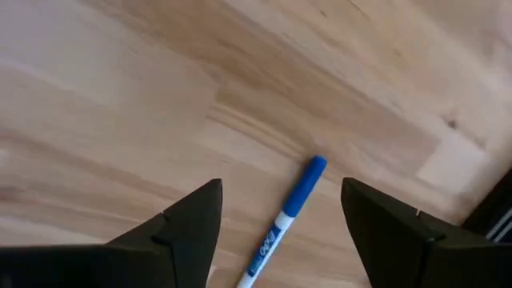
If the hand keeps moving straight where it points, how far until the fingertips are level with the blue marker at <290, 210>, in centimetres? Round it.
7 cm.
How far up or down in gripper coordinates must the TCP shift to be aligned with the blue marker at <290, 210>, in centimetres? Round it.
Down: 6 cm.
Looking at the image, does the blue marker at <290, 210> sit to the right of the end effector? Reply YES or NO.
YES.
